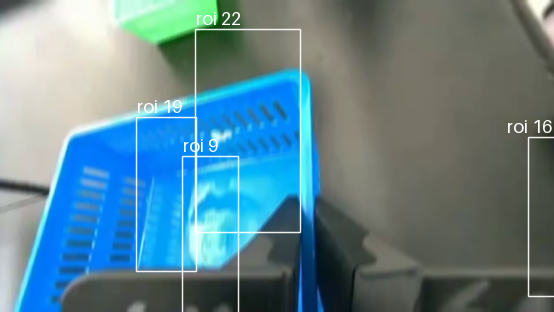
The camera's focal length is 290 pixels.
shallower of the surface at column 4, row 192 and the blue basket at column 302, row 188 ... The blue basket at column 302, row 188.
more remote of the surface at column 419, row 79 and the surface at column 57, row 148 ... The surface at column 57, row 148.
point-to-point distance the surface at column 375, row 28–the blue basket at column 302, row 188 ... 9.5 in.
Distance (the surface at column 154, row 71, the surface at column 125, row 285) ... 13.7 in.
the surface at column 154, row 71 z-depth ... 13.3 in.
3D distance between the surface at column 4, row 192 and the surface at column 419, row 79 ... 19.0 in.
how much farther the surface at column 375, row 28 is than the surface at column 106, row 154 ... 3.6 in.
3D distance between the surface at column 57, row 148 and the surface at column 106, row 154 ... 8.6 in.
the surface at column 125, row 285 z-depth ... 1.3 in.
